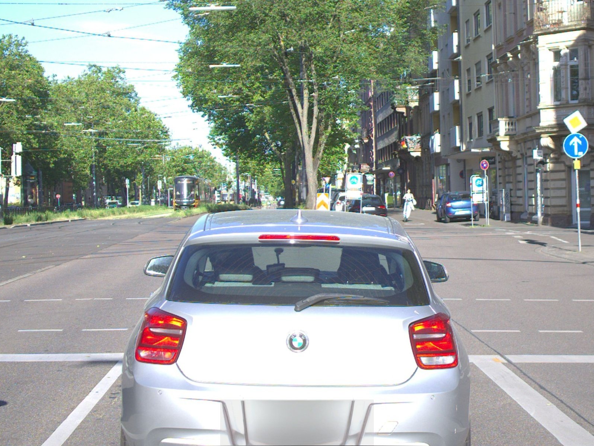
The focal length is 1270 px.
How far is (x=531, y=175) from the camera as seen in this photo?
191 ft

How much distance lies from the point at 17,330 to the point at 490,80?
59.3 metres

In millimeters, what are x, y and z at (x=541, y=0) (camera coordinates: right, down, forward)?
(10412, -9402, 54139)

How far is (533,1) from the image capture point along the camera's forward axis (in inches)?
2264

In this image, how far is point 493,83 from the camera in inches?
2696

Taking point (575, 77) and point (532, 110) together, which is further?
point (532, 110)

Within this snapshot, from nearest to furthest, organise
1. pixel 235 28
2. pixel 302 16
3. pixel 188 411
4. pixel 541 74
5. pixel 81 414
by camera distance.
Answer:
pixel 188 411, pixel 81 414, pixel 541 74, pixel 235 28, pixel 302 16

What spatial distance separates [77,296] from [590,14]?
35.3 m

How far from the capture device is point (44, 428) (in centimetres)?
821

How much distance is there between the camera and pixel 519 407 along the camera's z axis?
9.15 metres

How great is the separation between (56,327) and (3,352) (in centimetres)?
215

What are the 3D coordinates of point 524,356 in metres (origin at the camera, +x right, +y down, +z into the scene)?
(2.14, 1.25, 11.95)

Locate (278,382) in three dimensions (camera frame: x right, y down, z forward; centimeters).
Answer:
(-9, 79, 631)

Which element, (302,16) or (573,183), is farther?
(302,16)

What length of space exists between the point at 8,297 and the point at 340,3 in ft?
153

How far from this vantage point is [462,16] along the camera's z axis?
260 feet

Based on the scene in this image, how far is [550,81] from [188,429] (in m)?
49.7

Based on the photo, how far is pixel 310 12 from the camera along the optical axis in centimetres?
6189

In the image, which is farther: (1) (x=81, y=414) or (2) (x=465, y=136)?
(2) (x=465, y=136)

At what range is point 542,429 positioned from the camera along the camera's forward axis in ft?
27.6

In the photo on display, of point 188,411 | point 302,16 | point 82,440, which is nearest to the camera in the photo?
point 188,411

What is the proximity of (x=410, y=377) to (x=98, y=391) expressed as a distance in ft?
14.2

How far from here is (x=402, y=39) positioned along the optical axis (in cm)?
6373
